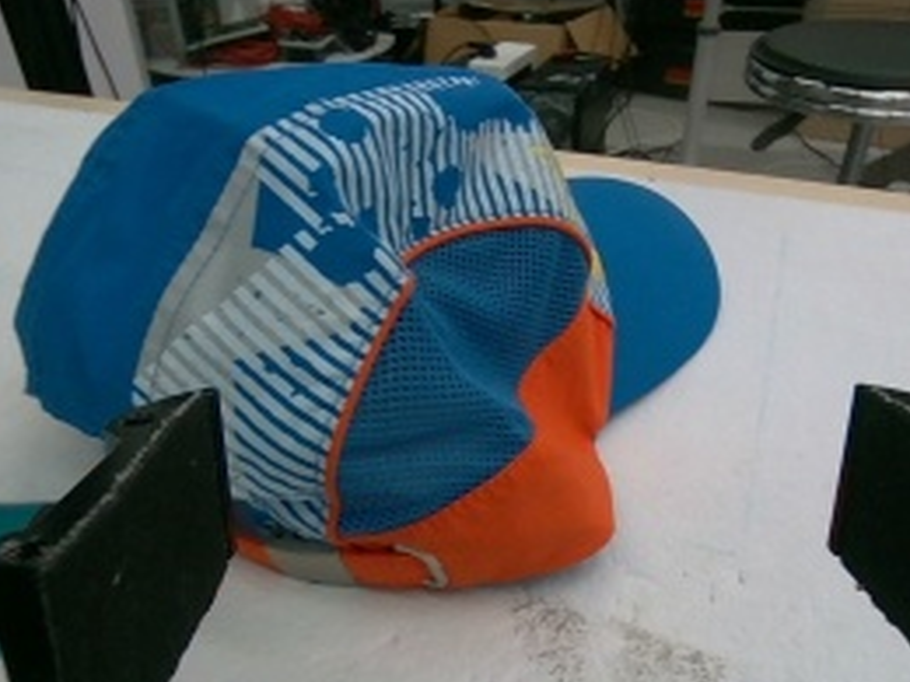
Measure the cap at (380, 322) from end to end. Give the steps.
Actual span ≈ 15.1 cm
Edges: (77, 171), (597, 431)
Span in pixels = √((597 - 77)² + (431 - 171)²) = 581 px
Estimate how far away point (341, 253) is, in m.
0.156
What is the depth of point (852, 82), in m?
0.859
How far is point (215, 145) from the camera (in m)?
0.160
